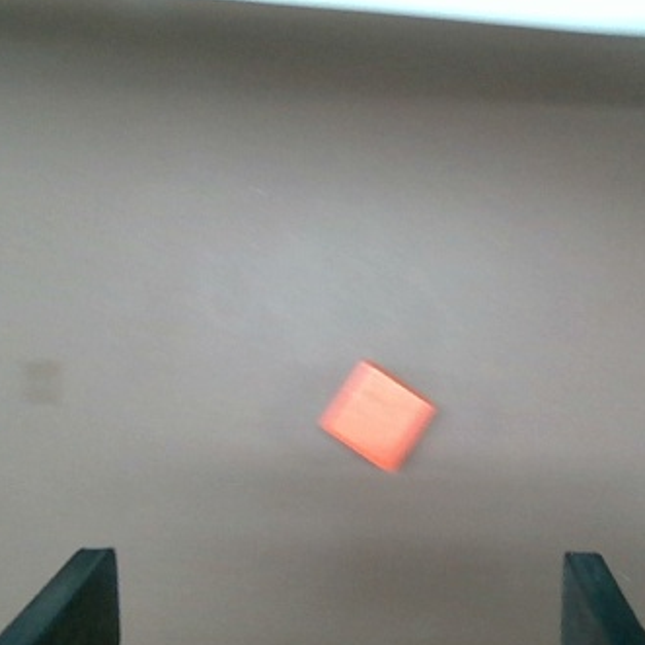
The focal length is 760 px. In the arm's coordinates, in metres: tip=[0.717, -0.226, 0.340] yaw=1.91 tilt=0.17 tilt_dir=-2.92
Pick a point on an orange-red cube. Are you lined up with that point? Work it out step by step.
Orange-red cube: pixel (373, 416)
Where the gripper would land: (365, 425)
Offset right in the picture ≈ 0.004 m
Offset up in the picture ≈ 0.006 m
Picture right, in the arm's axes = (cos(yaw), sin(yaw)) = (cos(1.91), sin(1.91)) = (-0.333, 0.943)
Picture up, in the arm's axes = (-sin(yaw), cos(yaw)) = (-0.943, -0.333)
Move = offset right * picture right + offset up * picture up = 0.004 * (-0.333, 0.943) + 0.006 * (-0.943, -0.333) = (-0.007, 0.002) m
New position = tip + move = (0.717, -0.226) + (-0.007, 0.002) = (0.710, -0.224) m
Distance to move = sqrt((-0.007)^2 + 0.002^2) = 0.007 m
Lined up (within 0.02 m)? 0.007 < 0.02, so yes
